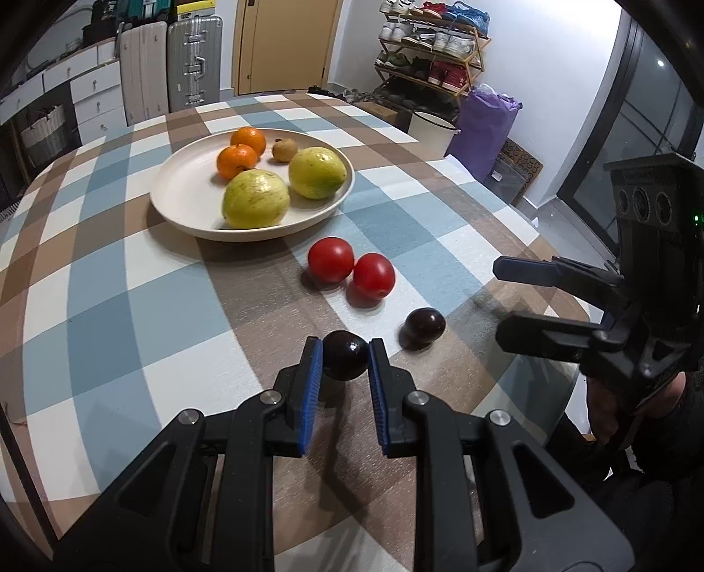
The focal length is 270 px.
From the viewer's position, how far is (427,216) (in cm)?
27.2

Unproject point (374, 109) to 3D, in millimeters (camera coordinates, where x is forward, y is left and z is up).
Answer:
(1393, -179, 994)

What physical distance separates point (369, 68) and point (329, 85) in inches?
21.92

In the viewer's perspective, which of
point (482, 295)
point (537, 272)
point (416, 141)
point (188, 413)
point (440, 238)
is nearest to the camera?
point (188, 413)

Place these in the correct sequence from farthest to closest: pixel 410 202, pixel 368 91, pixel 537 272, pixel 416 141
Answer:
pixel 368 91 > pixel 416 141 > pixel 410 202 > pixel 537 272

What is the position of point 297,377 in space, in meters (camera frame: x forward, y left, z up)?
(0.091, 0.017, -0.036)

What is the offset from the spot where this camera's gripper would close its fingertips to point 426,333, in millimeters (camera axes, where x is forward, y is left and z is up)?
(28, -51, -1)

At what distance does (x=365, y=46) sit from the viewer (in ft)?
5.442

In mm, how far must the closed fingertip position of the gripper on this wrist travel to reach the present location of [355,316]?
49

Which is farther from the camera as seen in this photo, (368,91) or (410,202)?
(368,91)

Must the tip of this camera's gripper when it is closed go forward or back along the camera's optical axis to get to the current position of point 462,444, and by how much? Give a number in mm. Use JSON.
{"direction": "back", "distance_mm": 67}

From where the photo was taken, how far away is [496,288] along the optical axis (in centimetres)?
22.3

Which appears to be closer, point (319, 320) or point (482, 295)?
point (319, 320)

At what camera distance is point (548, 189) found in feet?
3.827

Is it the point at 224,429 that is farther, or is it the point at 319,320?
the point at 319,320

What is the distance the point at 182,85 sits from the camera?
3.673ft

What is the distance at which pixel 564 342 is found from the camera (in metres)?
0.080

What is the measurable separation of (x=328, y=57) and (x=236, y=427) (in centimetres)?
279.0

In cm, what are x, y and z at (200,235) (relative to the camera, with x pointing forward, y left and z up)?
(17.0, 10.1, 2.8)

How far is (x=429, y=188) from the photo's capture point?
312 mm

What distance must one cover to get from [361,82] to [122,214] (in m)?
2.367

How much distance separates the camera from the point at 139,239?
0.181 metres

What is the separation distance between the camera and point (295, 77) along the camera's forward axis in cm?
194.9

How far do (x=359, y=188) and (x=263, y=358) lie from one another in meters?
0.204

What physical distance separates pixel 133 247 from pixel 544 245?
1.548ft

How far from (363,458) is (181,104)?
75.12 inches

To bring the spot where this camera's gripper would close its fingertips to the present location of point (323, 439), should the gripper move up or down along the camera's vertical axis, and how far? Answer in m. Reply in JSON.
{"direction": "down", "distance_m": 0.052}
